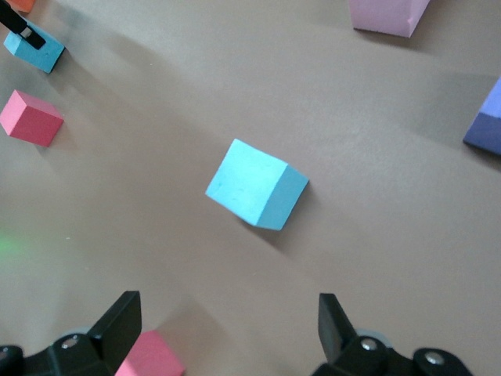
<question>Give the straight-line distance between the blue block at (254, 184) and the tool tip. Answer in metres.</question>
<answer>0.121</answer>
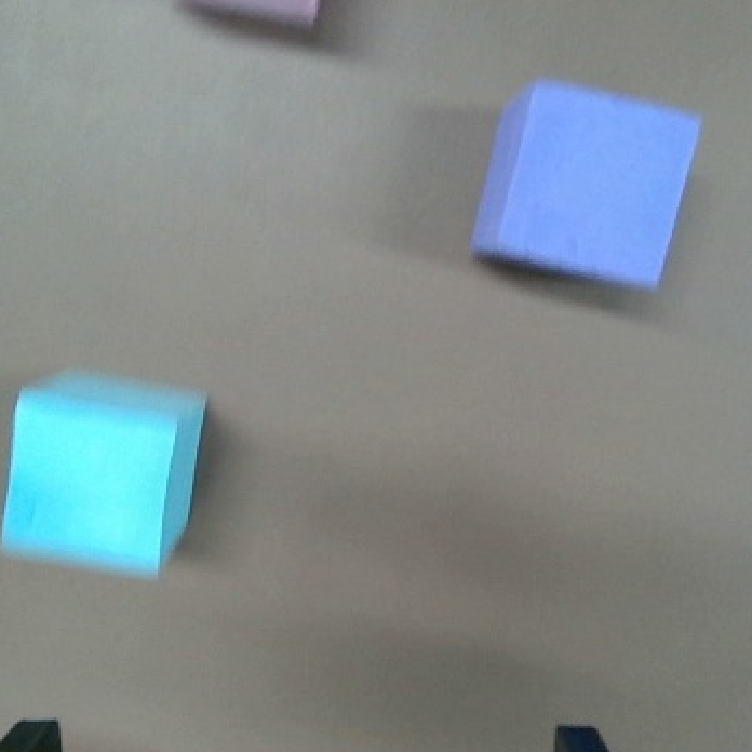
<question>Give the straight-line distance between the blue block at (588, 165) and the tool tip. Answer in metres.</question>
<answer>0.222</answer>
